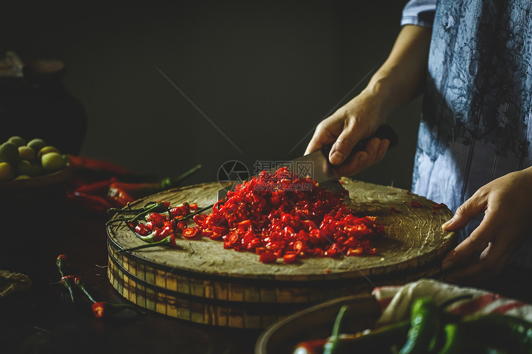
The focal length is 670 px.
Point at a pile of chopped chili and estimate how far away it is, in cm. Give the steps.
Location: (271, 221)
Edges: (126, 221), (382, 226)
Span in the image = √((382 - 126)² + (226 - 221)²) = 256 px
Real span ≈ 30.2 cm
Distance = focal length × real span / span in the image = 670 × 30.2 / 256 = 79.0 cm
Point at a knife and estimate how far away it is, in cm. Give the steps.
Location: (323, 164)
Edges: (219, 200), (397, 137)
Span in the image = √((397 - 219)² + (200 - 137)²) = 189 px
Real span ≈ 25.3 cm
Distance = focal length × real span / span in the image = 670 × 25.3 / 189 = 89.7 cm
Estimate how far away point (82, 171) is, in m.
1.214
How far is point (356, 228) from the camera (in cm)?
75.4
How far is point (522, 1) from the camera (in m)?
0.857
